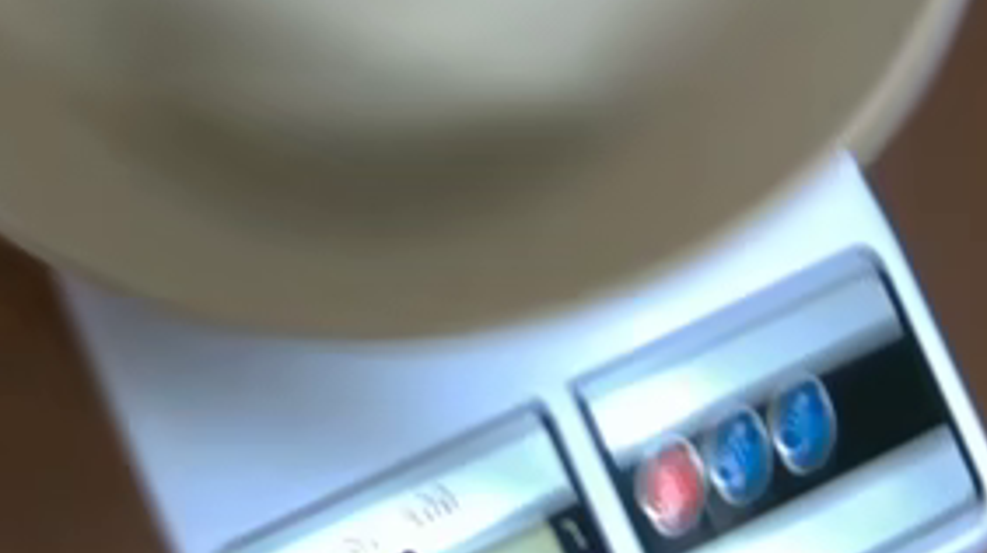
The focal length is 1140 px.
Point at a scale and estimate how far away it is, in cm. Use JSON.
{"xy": [684, 467], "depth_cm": 21.3}
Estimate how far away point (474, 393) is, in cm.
21.1
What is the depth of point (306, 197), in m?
0.20
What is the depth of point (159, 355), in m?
0.21
